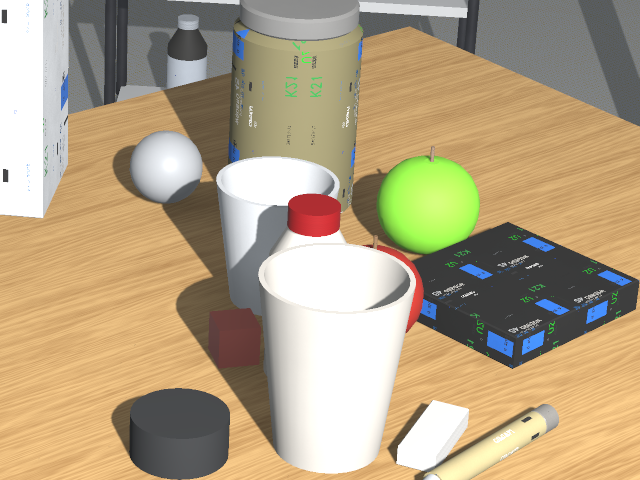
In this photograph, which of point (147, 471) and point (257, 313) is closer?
point (147, 471)

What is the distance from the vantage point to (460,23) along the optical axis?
125.97 inches

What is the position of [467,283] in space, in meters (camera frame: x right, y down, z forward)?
(0.091, 0.027, 1.348)

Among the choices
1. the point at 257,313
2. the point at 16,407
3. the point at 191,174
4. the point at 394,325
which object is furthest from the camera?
the point at 191,174

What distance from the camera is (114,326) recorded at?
4.327 ft

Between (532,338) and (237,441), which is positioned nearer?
(237,441)

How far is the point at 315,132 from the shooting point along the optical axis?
142.5 cm

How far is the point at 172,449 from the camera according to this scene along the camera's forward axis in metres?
1.160

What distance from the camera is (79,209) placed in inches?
57.64

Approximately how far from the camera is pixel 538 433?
3.993ft

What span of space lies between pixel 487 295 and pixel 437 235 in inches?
3.16

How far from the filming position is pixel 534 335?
1301mm

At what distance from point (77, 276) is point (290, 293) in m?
0.224

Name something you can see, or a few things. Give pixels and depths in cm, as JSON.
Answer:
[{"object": "jar", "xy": [297, 84], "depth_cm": 140.7}, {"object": "cup", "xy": [332, 350], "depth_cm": 113.8}]

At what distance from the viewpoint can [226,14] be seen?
359.9cm

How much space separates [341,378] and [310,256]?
3.24 inches

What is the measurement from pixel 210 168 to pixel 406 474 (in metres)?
0.412

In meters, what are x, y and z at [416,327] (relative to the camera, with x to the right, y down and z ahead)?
(0.059, 0.054, 1.339)
